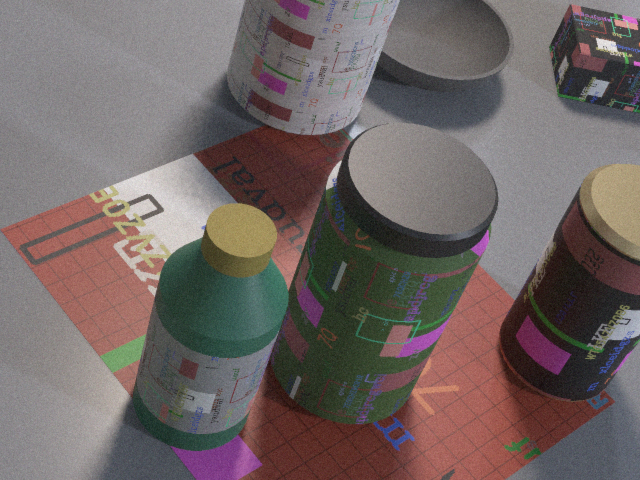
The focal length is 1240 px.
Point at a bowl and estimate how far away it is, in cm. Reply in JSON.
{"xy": [446, 44], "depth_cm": 84.6}
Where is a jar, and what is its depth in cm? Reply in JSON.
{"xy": [382, 270], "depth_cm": 53.3}
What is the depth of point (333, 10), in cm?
67.9
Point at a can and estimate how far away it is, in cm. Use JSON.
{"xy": [581, 293], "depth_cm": 60.8}
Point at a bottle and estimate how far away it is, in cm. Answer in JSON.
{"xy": [211, 331], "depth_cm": 52.6}
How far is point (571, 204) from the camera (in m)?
0.611
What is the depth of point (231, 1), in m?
0.827
